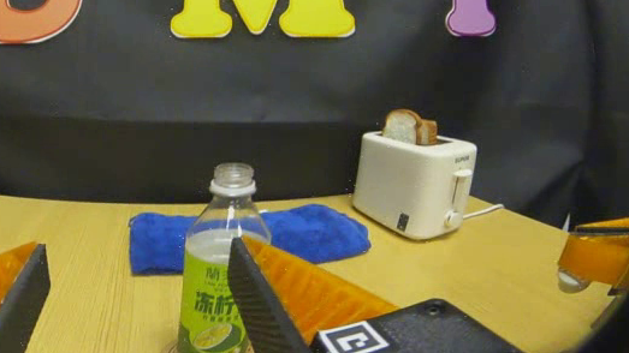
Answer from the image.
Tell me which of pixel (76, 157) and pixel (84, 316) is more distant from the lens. pixel (76, 157)
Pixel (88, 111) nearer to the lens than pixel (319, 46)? yes
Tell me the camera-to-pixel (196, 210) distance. ~0.626 m
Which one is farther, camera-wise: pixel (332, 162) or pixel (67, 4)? pixel (332, 162)
